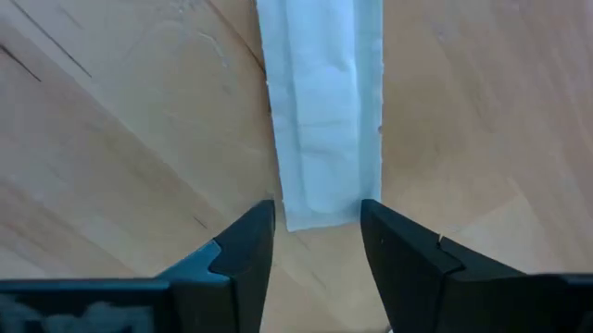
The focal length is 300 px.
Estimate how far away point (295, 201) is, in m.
0.101
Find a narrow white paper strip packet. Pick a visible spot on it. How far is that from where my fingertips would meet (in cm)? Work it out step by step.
Where the fingertips would meet: at (324, 215), depth: about 10.9 cm
Narrow white paper strip packet: at (322, 110), depth: about 9.0 cm
Ahead = object depth - fingertip depth = 9.0 - 10.9 = -1.9 cm
Right of the fingertips: about -0.2 cm
Down from the fingertips: about -3.5 cm
Total distance = sqrt(ahead^2 + right^2 + down^2) = sqrt((-1.9)^2 + (-0.2)^2 + (-3.5)^2) = 4.0 cm
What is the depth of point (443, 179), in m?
0.101
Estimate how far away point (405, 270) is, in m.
0.075
